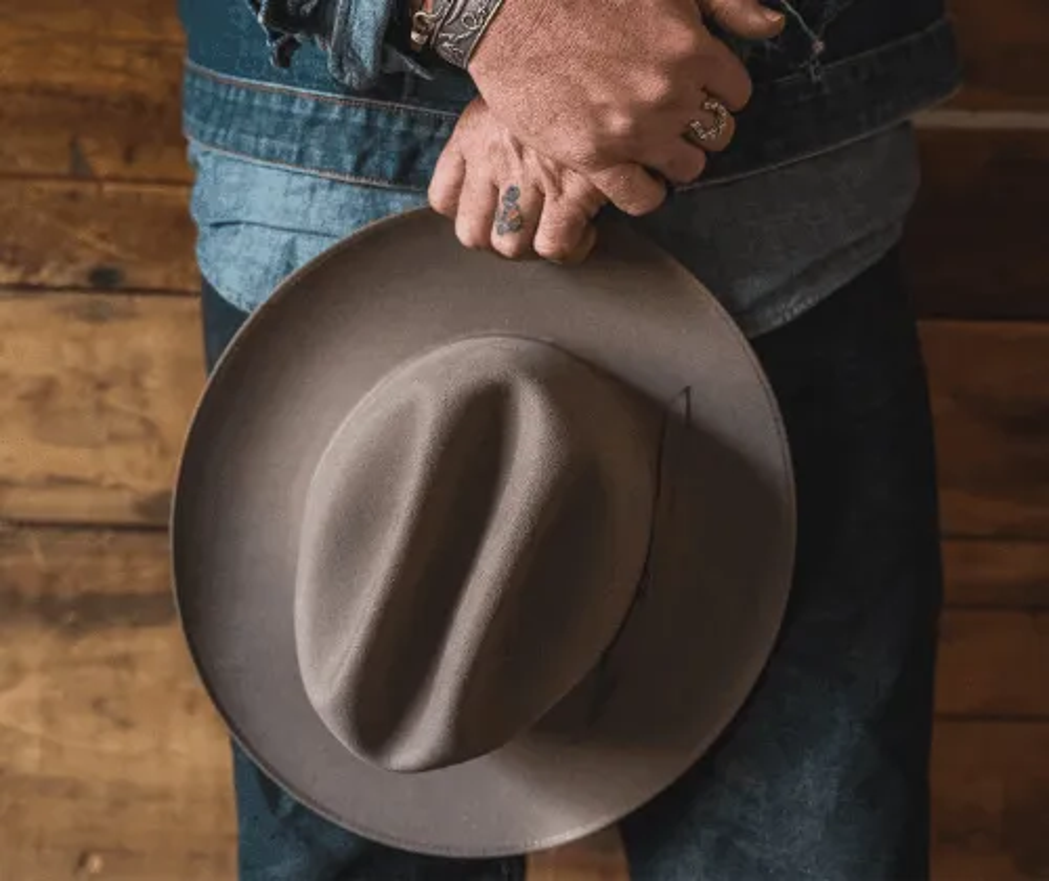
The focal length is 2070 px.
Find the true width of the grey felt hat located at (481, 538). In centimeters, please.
approx. 33.8 centimeters
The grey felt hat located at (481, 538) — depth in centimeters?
approx. 110.6 centimeters
